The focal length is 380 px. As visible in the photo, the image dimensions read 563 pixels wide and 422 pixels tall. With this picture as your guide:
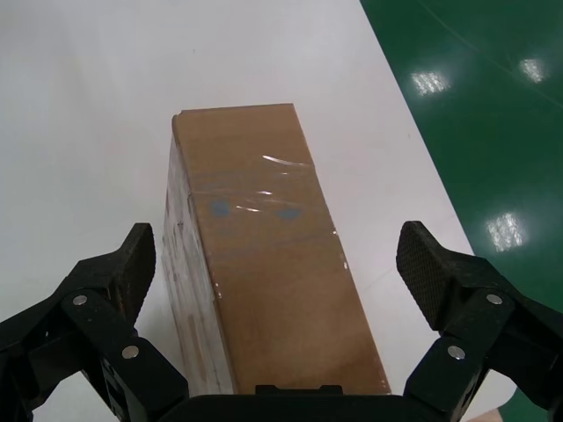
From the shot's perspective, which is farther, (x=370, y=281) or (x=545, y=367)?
(x=370, y=281)

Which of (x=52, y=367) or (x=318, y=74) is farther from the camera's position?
(x=318, y=74)

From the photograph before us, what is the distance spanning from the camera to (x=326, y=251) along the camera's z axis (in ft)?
0.48

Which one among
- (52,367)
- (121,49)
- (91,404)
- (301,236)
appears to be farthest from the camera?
(121,49)

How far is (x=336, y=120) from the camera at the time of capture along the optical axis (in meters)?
0.43

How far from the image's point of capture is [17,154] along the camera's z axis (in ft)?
1.13

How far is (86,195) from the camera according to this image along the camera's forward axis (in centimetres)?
34.5

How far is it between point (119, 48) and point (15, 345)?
0.40 m

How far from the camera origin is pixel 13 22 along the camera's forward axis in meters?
0.39

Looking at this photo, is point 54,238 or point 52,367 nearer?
point 52,367

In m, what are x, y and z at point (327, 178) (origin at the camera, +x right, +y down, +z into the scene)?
(0.048, -0.035, 0.408)

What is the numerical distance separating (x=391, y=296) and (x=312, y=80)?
0.833ft

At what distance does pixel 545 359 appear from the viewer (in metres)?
0.10

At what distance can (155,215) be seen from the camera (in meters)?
0.35

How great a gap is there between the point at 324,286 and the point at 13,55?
1.380ft

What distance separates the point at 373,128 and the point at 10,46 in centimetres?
39.9

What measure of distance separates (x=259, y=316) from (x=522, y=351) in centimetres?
7.5

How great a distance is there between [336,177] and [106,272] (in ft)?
1.06

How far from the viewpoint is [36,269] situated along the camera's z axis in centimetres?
31.5

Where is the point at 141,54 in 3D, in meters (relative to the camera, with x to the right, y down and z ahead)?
(-0.153, -0.171, 0.409)

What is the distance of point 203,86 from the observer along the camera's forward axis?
16.22 inches

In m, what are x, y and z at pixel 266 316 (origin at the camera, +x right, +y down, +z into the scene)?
(-0.005, 0.037, 0.132)

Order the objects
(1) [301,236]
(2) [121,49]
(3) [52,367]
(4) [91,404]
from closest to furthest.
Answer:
(3) [52,367] < (1) [301,236] < (4) [91,404] < (2) [121,49]
